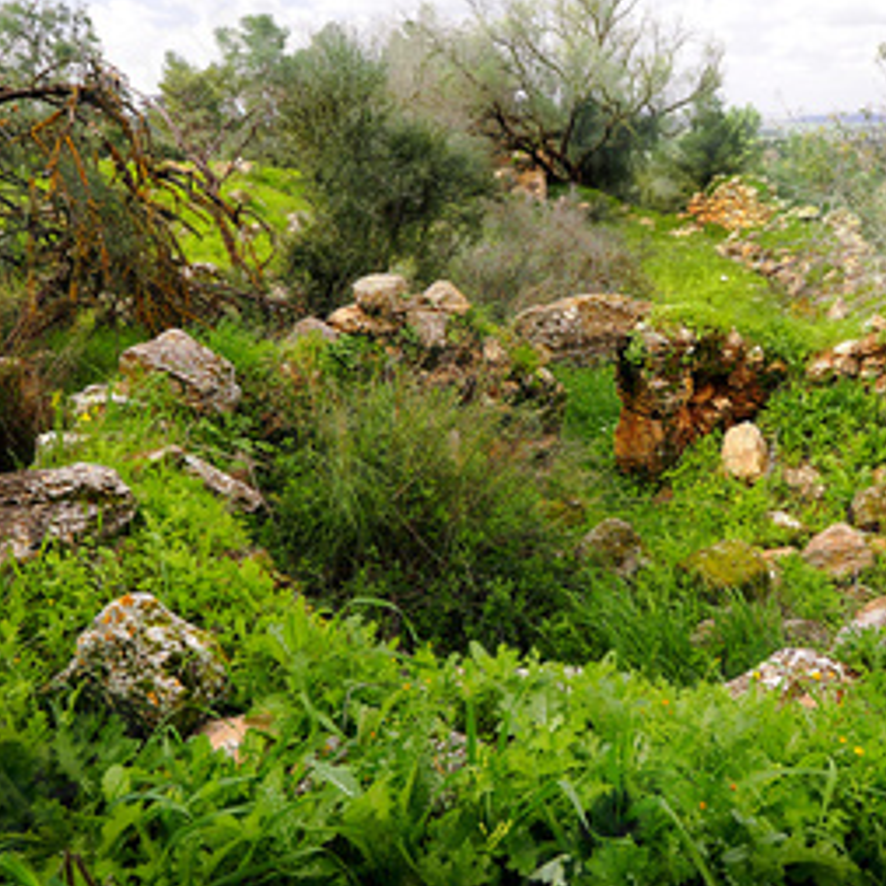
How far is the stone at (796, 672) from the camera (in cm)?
249.6
